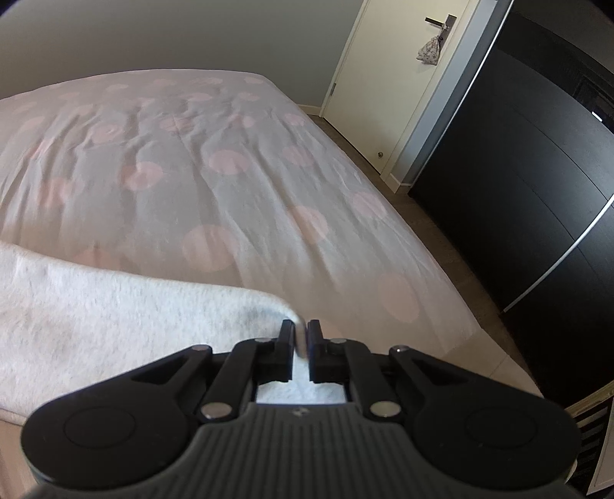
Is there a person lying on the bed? No, nobody is lying on the bed.
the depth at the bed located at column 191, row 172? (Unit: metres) around 0.394 metres
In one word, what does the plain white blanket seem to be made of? Fleece
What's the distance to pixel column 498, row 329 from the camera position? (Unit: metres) around 1.087 metres
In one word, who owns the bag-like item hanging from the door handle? Unknown
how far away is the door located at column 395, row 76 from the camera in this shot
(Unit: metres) around 1.342 metres
